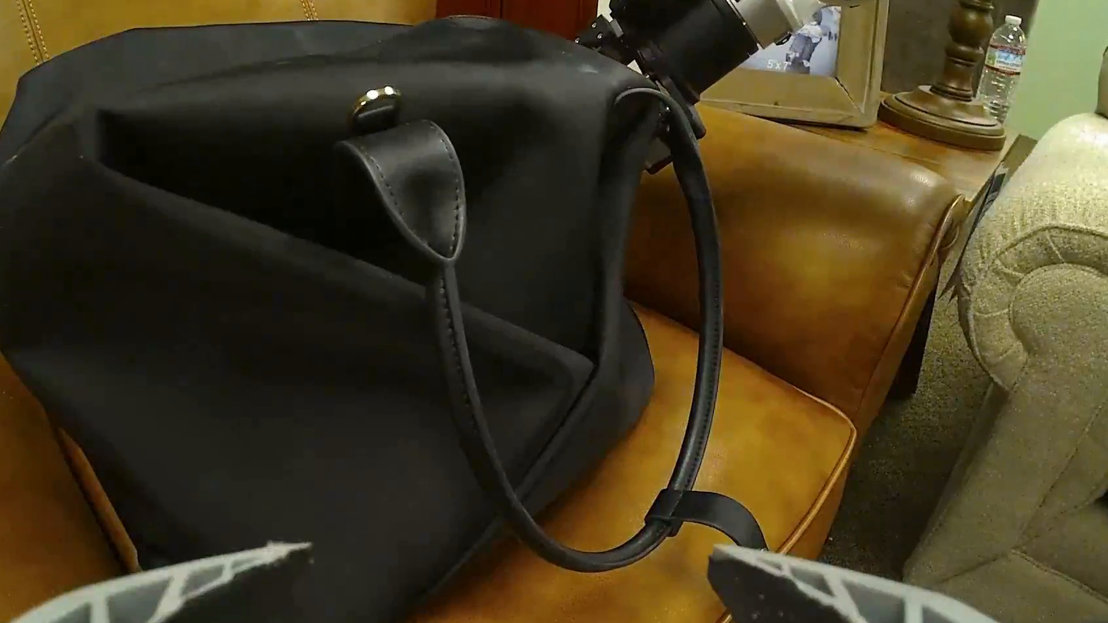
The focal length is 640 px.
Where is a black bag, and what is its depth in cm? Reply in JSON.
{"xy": [242, 234], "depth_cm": 20.4}
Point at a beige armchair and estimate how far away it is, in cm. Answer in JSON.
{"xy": [1080, 284], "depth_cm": 57.0}
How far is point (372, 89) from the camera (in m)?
0.223
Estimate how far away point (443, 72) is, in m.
0.248
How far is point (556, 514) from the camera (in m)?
0.425
